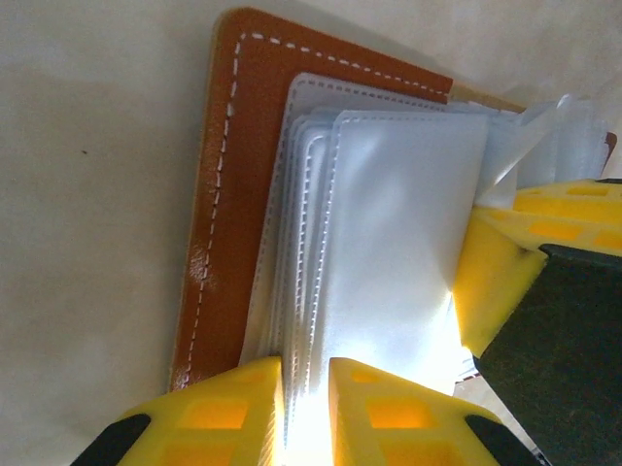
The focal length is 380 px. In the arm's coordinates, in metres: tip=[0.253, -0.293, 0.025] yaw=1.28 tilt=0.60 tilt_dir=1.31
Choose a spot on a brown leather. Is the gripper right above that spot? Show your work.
Brown leather: at (262, 49)
Going straight down, the gripper lands at: (307, 375)
Error right in the image: about -0.006 m
Error up in the image: about 0.072 m
Image right, in the arm's axes = (cos(yaw), sin(yaw)) = (cos(1.28), sin(1.28)) = (0.287, 0.958)
Image up, in the arm's axes = (-sin(yaw), cos(yaw)) = (-0.958, 0.287)
Move = error right * image right + error up * image up = -0.006 * (0.287, 0.958) + 0.072 * (-0.958, 0.287) = (-0.071, 0.015) m
Target = tip + move = (0.253, -0.293) + (-0.071, 0.015) = (0.182, -0.278) m
Distance to move = sqrt((-0.071)^2 + 0.015^2) = 0.073 m
Lined up (within 0.02 m)? 0.073 >= 0.02, so no
